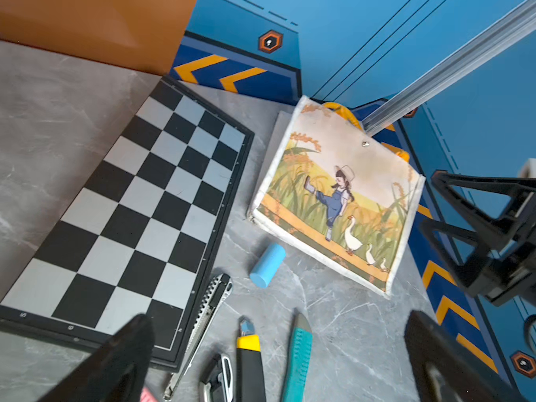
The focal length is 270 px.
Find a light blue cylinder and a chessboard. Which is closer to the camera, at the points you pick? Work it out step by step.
Light blue cylinder: at (264, 270), depth ~ 37.6 cm
Chessboard: at (122, 260), depth ~ 26.6 cm
Comparison: 26.6 < 37.6
Closer to the camera: chessboard
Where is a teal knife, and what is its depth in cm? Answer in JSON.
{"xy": [299, 357], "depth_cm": 36.4}
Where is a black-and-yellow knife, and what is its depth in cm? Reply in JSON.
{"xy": [251, 387], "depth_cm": 31.1}
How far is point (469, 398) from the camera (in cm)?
7.0
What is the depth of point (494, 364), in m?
0.594
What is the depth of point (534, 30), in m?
0.556
